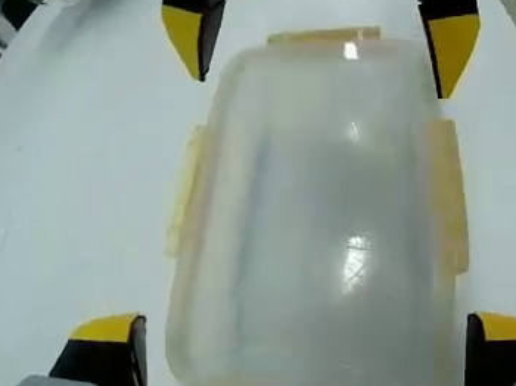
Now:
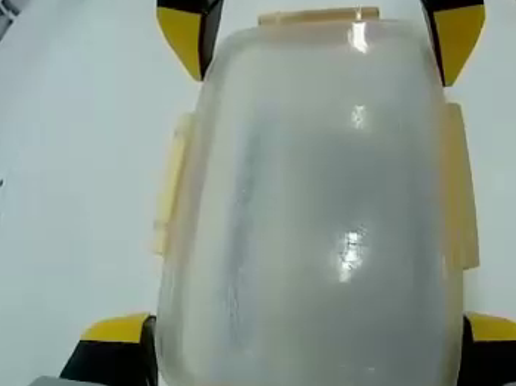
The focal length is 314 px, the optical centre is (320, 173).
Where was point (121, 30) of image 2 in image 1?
[85, 135]
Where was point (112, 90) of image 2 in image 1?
[83, 229]
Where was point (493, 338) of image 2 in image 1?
on the gripper
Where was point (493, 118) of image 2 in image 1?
out of view
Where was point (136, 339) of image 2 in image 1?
on the gripper
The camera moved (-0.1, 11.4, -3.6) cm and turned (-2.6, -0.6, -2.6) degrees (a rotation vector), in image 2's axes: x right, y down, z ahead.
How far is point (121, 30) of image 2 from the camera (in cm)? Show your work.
Same point in image 1: (85, 135)
Lens distortion: too large to triangulate
Estimated depth ~ 30.2 cm
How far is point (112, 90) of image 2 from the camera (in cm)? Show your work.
Same point in image 1: (83, 229)
Lens distortion: too large to triangulate
Estimated depth ~ 25.6 cm
